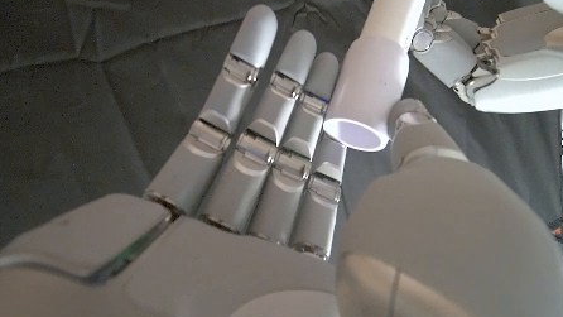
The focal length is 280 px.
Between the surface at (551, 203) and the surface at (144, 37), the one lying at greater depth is the surface at (551, 203).
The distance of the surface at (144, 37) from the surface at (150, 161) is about 20.2 cm.
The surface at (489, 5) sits 74.6 cm from the camera.
